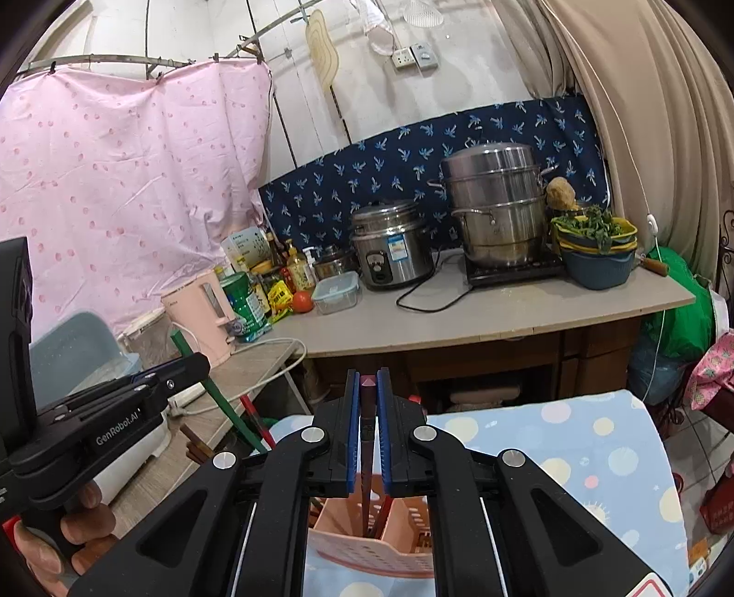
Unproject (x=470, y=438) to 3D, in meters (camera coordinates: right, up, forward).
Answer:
(0.149, -0.202, 0.359)

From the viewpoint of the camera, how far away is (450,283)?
822 millimetres

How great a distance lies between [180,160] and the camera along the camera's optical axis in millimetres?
815

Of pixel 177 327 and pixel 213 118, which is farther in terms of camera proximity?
pixel 213 118

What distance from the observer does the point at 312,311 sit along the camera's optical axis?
0.953 metres

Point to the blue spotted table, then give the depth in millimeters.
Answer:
[598, 441], 252 millimeters

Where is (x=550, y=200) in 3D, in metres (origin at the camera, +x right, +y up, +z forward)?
(0.543, 0.295, 0.688)

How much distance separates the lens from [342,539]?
6.22 inches

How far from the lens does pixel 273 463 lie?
0.199 feet

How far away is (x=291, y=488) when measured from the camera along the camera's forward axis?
5.2 centimetres

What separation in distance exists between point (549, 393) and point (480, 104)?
109.5cm

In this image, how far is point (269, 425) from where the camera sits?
741 millimetres

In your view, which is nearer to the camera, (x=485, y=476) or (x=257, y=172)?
(x=485, y=476)

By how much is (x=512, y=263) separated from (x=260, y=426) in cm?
69.8

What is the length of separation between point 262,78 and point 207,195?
0.641m

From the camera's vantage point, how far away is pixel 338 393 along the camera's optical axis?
888 millimetres

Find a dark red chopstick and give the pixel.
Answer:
[366, 441]

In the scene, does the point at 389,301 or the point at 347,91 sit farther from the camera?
the point at 347,91

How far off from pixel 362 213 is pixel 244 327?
509mm
